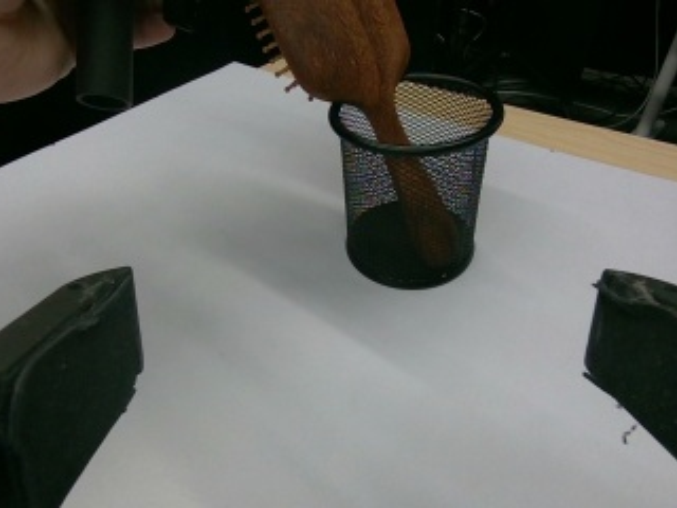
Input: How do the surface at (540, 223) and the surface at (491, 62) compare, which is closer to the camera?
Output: the surface at (540, 223)
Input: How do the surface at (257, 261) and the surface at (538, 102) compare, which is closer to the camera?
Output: the surface at (257, 261)
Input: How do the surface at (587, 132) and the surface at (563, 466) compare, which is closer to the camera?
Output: the surface at (563, 466)
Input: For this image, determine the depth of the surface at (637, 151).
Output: 15.9 inches
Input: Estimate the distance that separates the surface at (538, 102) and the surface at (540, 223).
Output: 60.4 inches
